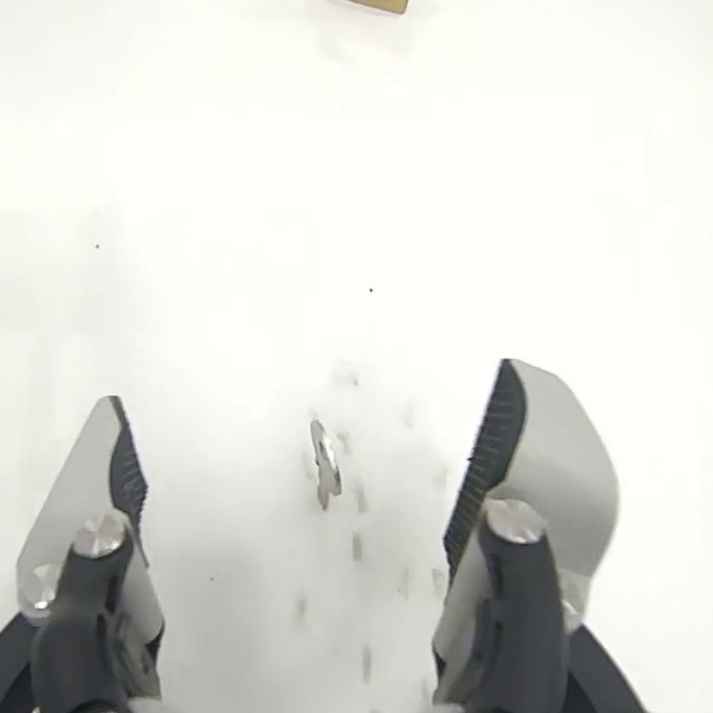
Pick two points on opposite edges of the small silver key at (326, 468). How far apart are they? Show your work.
True span ~ 2.2 cm
Opposite edges: (321, 422), (330, 499)
Span in the image = sqrt((330 - 321)**2 + (499 - 422)**2) = 78 px
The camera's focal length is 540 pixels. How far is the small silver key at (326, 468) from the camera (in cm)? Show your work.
Distance = focal length * true span / span in the image = 540 * 2.2 / 78 = 15.2 cm
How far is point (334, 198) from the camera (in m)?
0.183
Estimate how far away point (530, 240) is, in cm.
18.2
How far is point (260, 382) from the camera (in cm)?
16.2
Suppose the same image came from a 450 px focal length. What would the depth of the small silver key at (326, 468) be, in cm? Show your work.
Distance = focal length * true span / span in the image = 450 * 2.2 / 78 = 12.7 cm
